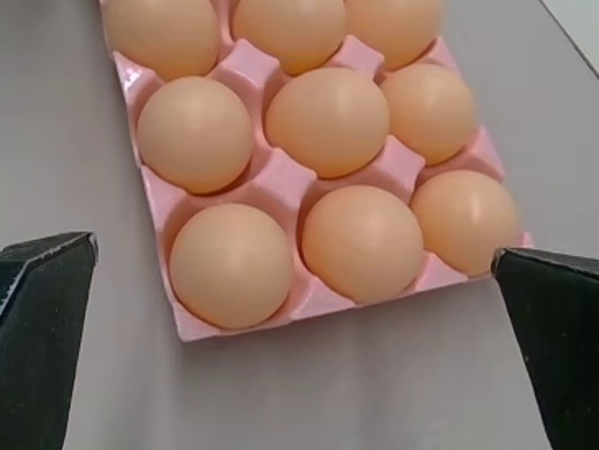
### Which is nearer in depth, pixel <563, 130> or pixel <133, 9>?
pixel <133, 9>

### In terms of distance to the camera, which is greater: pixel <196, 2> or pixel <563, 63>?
pixel <563, 63>

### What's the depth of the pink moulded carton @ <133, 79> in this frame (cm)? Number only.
21.6

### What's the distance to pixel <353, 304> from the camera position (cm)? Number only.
20.9

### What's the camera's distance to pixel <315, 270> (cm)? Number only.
21.2

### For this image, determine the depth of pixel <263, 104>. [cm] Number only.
23.1

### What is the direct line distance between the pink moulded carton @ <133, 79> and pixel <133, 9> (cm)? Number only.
2.5

